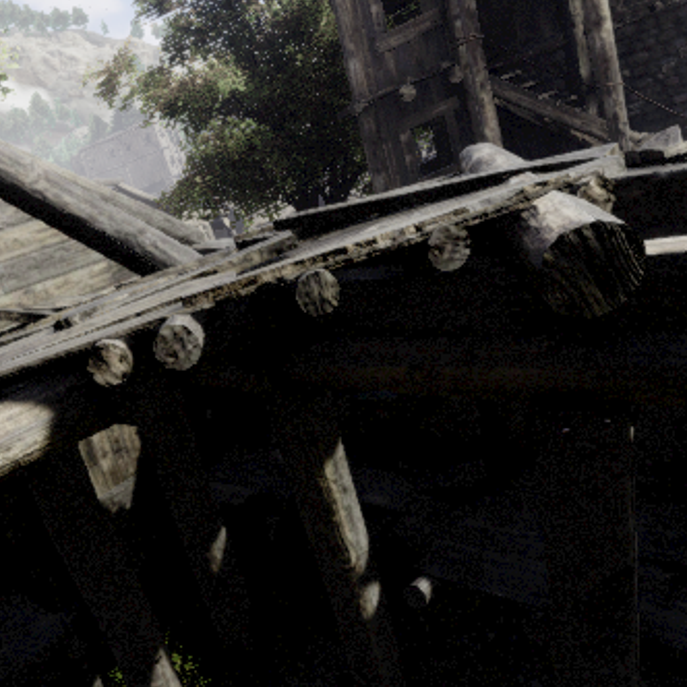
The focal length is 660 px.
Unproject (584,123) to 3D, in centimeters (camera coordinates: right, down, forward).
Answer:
(456, -411, 1415)

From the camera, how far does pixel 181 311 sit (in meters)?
3.53

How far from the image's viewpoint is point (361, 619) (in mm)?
6359

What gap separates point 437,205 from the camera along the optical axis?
182 inches

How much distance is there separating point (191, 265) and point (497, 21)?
13.0 m

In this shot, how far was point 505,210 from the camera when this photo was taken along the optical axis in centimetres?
373

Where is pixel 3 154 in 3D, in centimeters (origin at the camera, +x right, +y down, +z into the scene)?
(-317, -171, 612)

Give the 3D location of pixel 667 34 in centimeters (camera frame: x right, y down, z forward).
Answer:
(662, -626, 1570)

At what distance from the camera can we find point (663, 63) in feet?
51.9

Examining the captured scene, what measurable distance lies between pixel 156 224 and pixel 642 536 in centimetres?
707

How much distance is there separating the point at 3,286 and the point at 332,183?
17.2m

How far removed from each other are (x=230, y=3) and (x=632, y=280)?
2001 cm

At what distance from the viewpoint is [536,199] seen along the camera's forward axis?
3.74 m

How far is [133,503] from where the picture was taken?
31.2ft

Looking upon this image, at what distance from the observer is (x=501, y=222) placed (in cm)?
439

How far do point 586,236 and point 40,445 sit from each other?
297cm

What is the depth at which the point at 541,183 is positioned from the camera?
3.74 meters
